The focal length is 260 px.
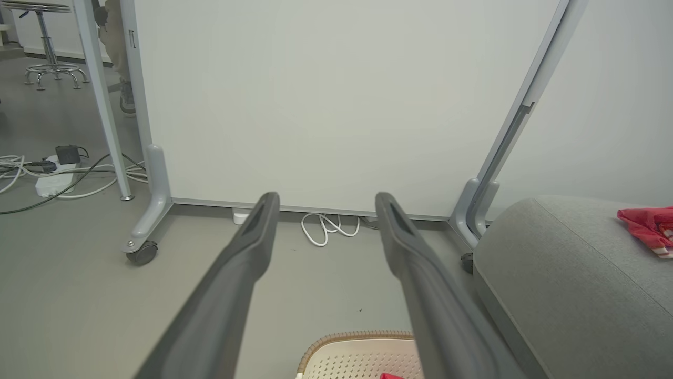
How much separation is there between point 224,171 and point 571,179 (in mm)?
1156

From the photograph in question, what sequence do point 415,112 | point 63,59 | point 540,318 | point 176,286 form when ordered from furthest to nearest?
point 63,59 > point 415,112 > point 176,286 > point 540,318

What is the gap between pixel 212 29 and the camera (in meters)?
0.548

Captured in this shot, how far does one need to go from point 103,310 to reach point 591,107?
136.4cm

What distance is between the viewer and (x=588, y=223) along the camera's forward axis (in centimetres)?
46.4

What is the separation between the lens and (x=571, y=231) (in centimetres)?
46.1

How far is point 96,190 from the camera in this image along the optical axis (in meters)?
0.827

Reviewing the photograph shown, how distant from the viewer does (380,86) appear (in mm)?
650

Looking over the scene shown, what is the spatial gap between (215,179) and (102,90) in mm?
393

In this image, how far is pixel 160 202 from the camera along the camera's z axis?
710 millimetres

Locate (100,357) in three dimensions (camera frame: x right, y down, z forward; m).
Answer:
(-0.431, 0.323, 0.440)

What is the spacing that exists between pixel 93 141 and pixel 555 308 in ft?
5.386

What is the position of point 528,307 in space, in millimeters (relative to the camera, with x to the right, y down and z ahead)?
(378, 246, 487)

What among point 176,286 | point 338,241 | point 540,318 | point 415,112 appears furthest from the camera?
point 338,241

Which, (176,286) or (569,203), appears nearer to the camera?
(569,203)

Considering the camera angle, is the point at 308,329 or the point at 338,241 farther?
the point at 338,241

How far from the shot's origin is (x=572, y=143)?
79.5cm

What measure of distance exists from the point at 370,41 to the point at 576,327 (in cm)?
67.6

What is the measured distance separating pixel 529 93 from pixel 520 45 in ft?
0.471

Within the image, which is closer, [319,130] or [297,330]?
[297,330]

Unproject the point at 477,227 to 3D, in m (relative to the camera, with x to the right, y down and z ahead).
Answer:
(0.496, 0.159, 0.889)

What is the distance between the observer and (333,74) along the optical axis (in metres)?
0.624

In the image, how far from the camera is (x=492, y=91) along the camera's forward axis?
2.261ft
